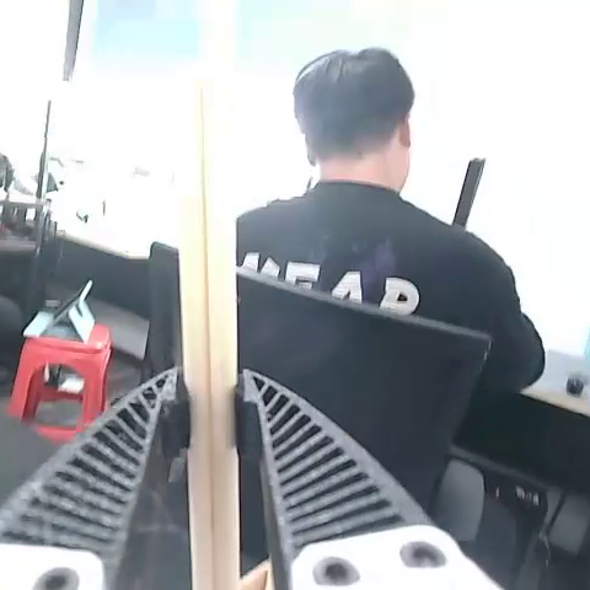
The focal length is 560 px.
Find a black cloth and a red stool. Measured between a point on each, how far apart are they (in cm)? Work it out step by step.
Black cloth: at (344, 228), depth ≈ 80.2 cm
Red stool: at (85, 357), depth ≈ 163.8 cm
Offset across the image ≈ 67.9 cm
Depth offset = 163.8 - 80.2 = 83.6 cm
Distance = √(offset across the image² + depth offset²) = √(67.9² + 83.6²) = 107.7 cm
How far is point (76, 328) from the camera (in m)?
1.692
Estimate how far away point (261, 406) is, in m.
0.118
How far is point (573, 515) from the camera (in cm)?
154.6
